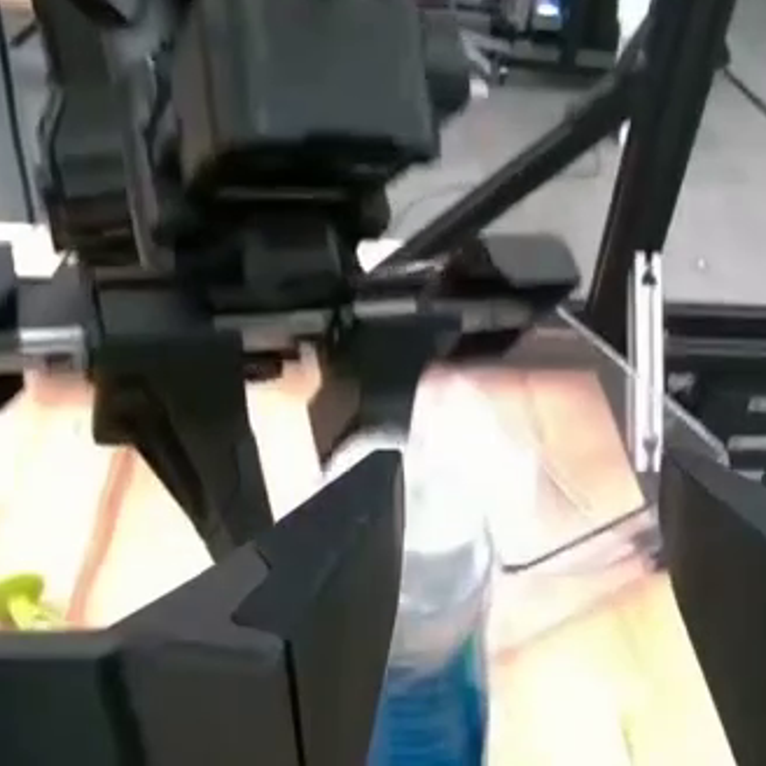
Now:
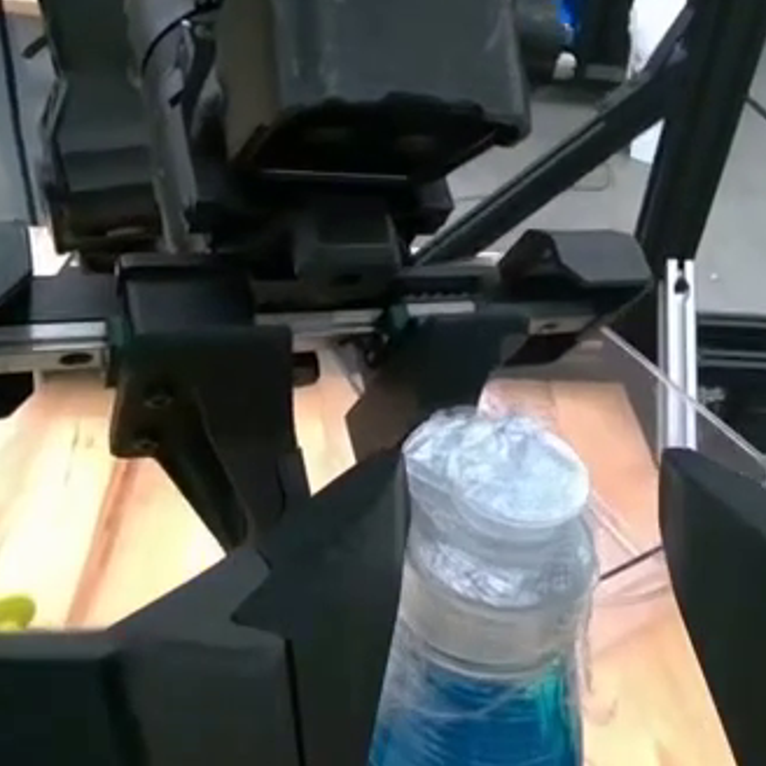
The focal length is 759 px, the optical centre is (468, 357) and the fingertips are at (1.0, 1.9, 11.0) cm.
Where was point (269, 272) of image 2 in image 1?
[227, 279]
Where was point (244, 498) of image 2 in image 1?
[207, 482]
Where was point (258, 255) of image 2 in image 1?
[216, 265]
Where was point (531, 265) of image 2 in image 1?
[471, 267]
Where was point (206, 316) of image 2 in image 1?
[169, 320]
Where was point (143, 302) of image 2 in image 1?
[113, 309]
